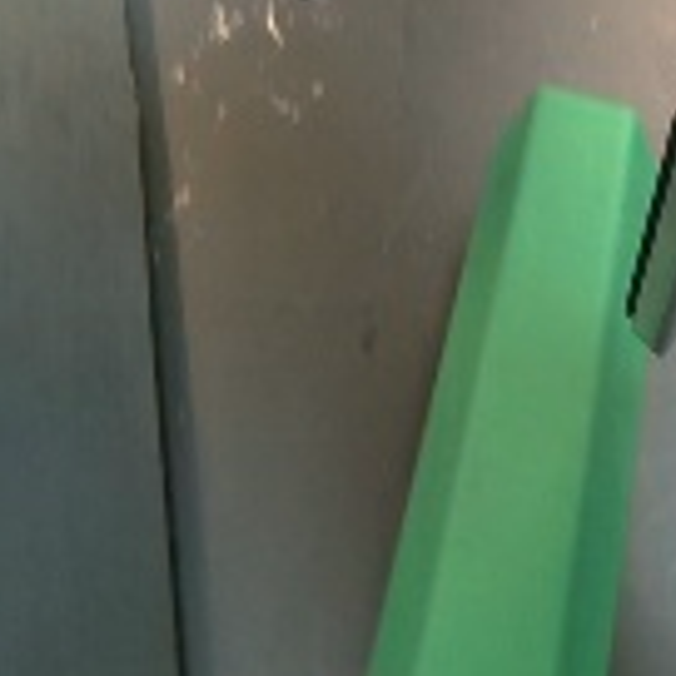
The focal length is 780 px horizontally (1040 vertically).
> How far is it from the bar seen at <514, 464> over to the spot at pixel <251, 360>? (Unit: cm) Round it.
8
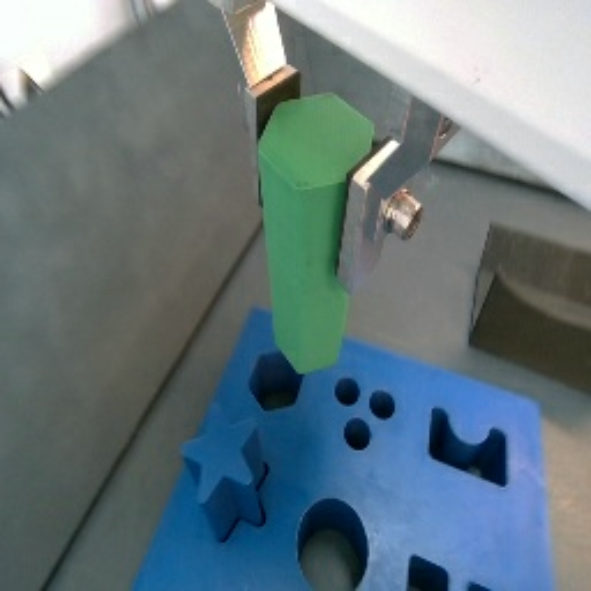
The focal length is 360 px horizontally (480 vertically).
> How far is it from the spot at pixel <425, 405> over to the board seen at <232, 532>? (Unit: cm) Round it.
15
